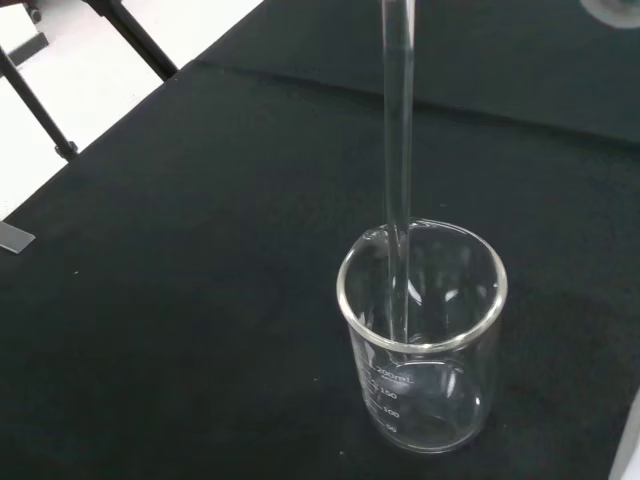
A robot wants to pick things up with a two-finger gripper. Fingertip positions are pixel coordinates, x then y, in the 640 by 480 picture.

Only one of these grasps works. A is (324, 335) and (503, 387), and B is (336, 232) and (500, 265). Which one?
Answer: A

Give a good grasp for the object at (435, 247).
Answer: [[323, 323], [530, 316]]

